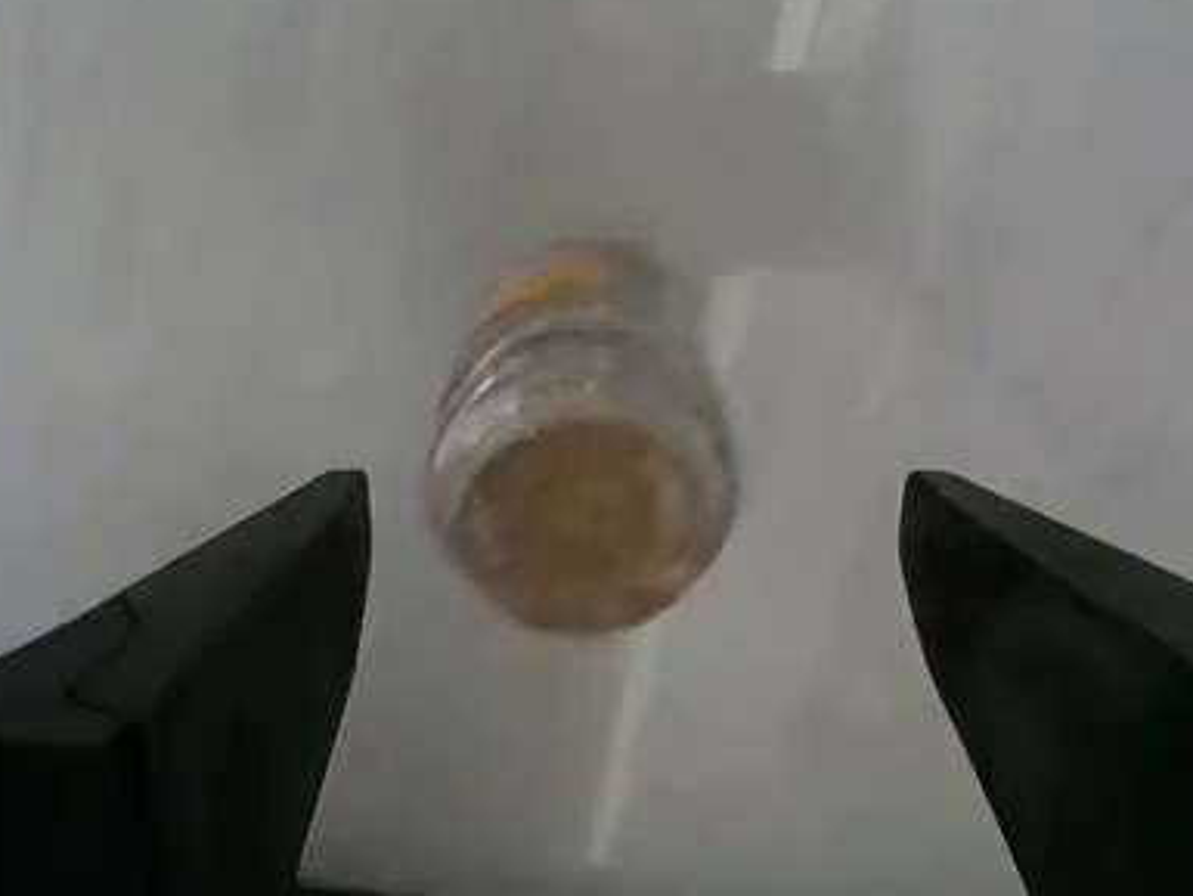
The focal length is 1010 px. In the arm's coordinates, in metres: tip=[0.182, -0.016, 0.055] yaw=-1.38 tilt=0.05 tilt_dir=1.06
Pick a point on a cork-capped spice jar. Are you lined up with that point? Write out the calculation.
Cork-capped spice jar: at (581, 438)
Spot straight below the gripper: (646, 510)
Error right in the image ≈ -0.008 m
Error up in the image ≈ 0.009 m
Image right, in the arm's axes = (cos(yaw), sin(yaw)) = (cos(-1.38), sin(-1.38)) = (0.190, -0.982)
Image up, in the arm's axes = (-sin(yaw), cos(yaw)) = (0.982, 0.190)
Move = error right * image right + error up * image up = -0.008 * (0.190, -0.982) + 0.009 * (0.982, 0.190) = (0.007, 0.010) m
Goal = tip + move = (0.182, -0.016) + (0.007, 0.010) = (0.189, -0.006) m
Distance to move = sqrt(0.007^2 + 0.010^2) = 0.012 m
Lined up (within 0.02 m)? 0.012 < 0.02, so yes
